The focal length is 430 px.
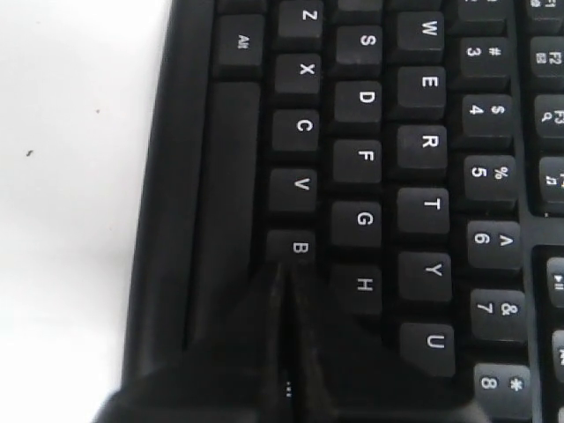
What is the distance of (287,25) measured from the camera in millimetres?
142

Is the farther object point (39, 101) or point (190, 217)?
point (39, 101)

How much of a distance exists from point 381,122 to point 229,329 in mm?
83

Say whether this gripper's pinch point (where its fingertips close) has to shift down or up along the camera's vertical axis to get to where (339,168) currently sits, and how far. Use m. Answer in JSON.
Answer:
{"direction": "up", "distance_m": 0.041}

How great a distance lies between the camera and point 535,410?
0.12 m

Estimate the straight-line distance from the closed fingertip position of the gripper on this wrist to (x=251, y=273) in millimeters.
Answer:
17

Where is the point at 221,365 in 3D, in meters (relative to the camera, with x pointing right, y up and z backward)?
(-0.009, -0.025, -0.065)

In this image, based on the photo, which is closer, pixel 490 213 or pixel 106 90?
pixel 490 213

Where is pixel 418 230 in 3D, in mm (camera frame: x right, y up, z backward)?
(39, -10, -126)

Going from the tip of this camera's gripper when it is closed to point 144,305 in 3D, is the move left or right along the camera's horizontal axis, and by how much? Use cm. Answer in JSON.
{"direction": "left", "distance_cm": 4.4}

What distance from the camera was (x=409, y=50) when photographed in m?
0.14

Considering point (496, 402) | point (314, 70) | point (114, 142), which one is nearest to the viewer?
point (496, 402)

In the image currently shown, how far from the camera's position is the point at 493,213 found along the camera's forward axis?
127 millimetres

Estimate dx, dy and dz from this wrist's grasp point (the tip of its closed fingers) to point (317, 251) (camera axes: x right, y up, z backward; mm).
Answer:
(9, 17, -9)

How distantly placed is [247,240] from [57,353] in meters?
0.08

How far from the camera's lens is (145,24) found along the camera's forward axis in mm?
168

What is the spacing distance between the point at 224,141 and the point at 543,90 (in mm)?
98

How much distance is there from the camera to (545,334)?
11.8cm

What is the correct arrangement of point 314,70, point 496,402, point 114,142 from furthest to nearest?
point 114,142 → point 314,70 → point 496,402

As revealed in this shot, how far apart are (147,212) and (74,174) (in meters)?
0.04

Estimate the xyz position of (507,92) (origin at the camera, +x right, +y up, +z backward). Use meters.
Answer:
(0.069, 0.031, -0.134)

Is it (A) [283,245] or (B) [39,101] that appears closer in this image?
(A) [283,245]

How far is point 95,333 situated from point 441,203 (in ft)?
0.39

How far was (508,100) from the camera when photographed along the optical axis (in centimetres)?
13.1

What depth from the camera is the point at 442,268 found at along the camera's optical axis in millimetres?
123

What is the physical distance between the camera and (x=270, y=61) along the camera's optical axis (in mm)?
142

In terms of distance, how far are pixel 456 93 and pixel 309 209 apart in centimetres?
5.8
